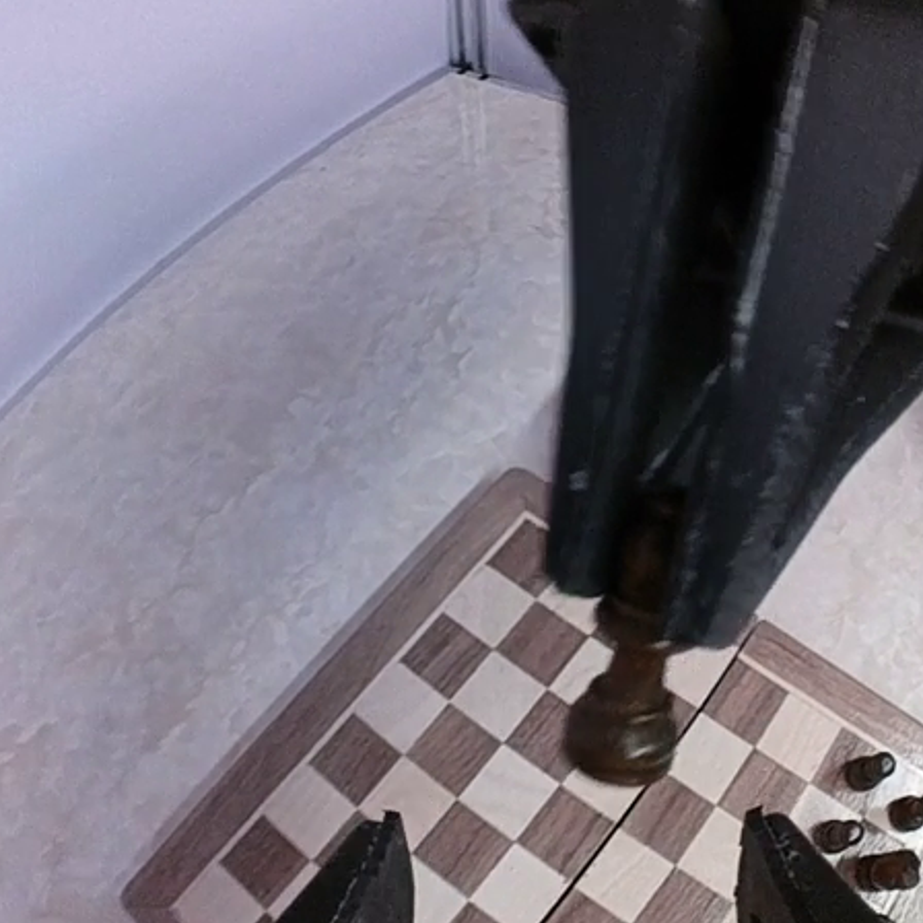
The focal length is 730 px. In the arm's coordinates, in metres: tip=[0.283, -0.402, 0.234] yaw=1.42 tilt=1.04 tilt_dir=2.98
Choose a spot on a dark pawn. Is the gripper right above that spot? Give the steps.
Dark pawn: pixel (911, 810)
Going straight down, the gripper lands at: (563, 896)
Gap right in the picture ≈ 0.147 m
Gap up in the picture ≈ 0.021 m
Picture right, in the arm's axes = (cos(yaw), sin(yaw)) = (cos(1.42), sin(1.42)) = (0.150, 0.989)
Picture up, in the arm's axes = (-sin(yaw), cos(yaw)) = (-0.989, 0.150)
Move = gap right · picture right + gap up · picture up = 0.147 · (0.150, 0.989) + 0.021 · (-0.989, 0.150) = (0.001, 0.149) m
Goal = tip + move = (0.283, -0.402) + (0.001, 0.149) = (0.284, -0.253) m
Length of the move = √(0.001² + 0.149²) = 0.149 m
Lined up (within 0.02 m)? 0.149 ≥ 0.02, so no
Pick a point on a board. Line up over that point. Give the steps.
Board: pixel (553, 876)
Going straight down, the gripper lands at: (563, 896)
Gap right in the picture ≈ -0.003 m
Gap up in the picture ≈ 0.009 m
Picture right, in the arm's axes = (cos(yaw), sin(yaw)) = (cos(1.42), sin(1.42)) = (0.150, 0.989)
Picture up, in the arm's axes = (-sin(yaw), cos(yaw)) = (-0.989, 0.150)
Move = gap right · picture right + gap up · picture up = -0.003 · (0.150, 0.989) + 0.009 · (-0.989, 0.150) = (-0.009, -0.002) m
Goal = tip + move = (0.283, -0.402) + (-0.009, -0.002) = (0.274, -0.404) m
Length of the move = √((-0.009)² + (-0.002)²) = 0.009 m
Lined up already (within 0.02 m)? 0.009 < 0.02, so yes
